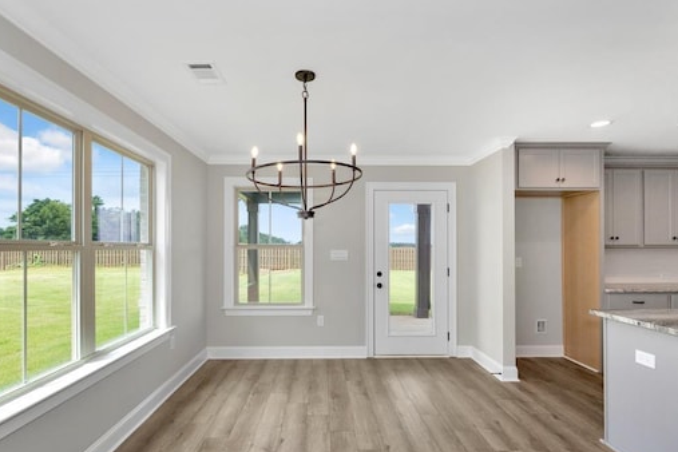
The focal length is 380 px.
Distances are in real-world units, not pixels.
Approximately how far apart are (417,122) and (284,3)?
191cm

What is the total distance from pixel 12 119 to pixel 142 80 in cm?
87

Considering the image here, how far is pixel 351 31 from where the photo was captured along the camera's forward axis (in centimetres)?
195

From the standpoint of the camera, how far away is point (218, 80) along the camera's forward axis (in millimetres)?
2472

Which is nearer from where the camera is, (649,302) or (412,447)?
(412,447)

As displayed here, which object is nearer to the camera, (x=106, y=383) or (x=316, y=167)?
(x=106, y=383)

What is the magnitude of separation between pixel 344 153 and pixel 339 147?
0.82ft

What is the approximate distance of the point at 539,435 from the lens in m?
2.76

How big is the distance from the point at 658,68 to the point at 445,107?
4.17ft

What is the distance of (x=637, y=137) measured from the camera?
388 cm

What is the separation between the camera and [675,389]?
6.97 feet

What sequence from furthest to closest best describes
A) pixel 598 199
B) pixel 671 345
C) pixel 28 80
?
pixel 598 199 → pixel 671 345 → pixel 28 80

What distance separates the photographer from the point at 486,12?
5.96 ft

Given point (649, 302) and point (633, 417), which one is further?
point (649, 302)

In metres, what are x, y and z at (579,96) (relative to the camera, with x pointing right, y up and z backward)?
(1.74, 0.93, -2.85)

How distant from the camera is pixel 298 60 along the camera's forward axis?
87.4 inches

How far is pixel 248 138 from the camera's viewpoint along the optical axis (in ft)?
12.4

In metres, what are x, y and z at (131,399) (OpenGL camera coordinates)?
(-1.54, -1.29, -2.69)

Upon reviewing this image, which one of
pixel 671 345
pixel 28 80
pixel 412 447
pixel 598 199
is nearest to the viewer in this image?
pixel 28 80

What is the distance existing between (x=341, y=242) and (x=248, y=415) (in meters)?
2.21

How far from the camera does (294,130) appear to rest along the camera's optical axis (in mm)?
3514

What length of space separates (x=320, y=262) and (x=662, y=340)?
3132 mm

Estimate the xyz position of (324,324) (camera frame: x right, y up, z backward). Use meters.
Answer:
(-0.19, -1.19, -4.52)
